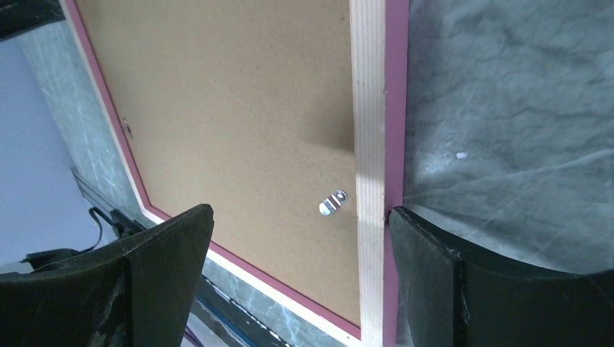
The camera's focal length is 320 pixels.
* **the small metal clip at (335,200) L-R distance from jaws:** right: 1.9 cm
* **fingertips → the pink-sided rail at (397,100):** 6.7 cm
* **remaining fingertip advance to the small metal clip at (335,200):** 2.6 cm
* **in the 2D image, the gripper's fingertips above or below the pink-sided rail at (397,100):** below
